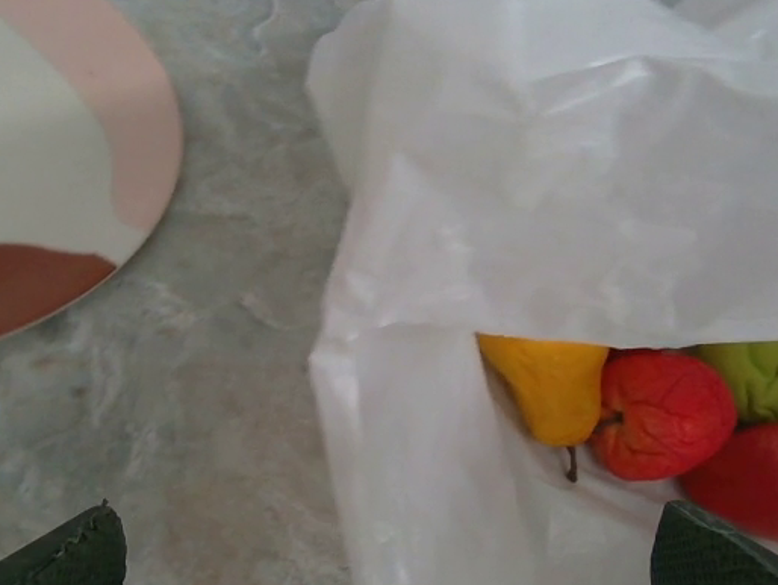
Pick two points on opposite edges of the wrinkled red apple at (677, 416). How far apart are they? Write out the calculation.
Actual span ≈ 5.8 cm
Endpoints: (601, 416), (736, 416)
Span in the image = 736 − 601 = 135 px
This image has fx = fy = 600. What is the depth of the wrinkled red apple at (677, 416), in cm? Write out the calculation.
Depth = focal length × actual span / span in the image = 600 × 5.8 / 135 = 25.8 cm
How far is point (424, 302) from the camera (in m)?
0.132
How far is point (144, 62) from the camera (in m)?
0.300
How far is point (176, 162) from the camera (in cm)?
27.7
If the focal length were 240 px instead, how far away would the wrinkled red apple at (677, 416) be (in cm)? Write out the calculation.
Depth = focal length × actual span / span in the image = 240 × 5.8 / 135 = 10.3 cm
